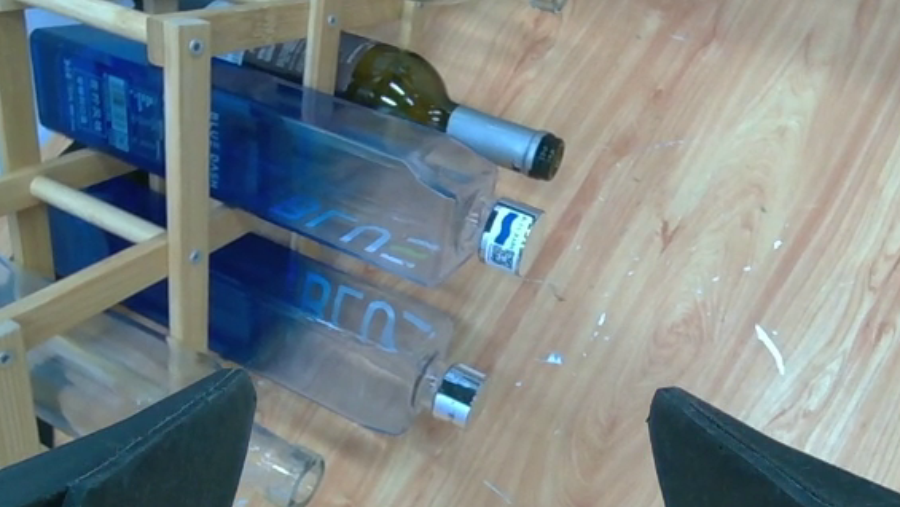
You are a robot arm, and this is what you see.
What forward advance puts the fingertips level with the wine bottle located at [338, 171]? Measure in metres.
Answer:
Something like 0.185 m.
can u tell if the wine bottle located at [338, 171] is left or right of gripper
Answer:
Pretty sure it's left.
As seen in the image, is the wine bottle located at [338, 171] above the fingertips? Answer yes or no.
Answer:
Yes.
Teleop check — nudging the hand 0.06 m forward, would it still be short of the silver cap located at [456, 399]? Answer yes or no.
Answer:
Yes
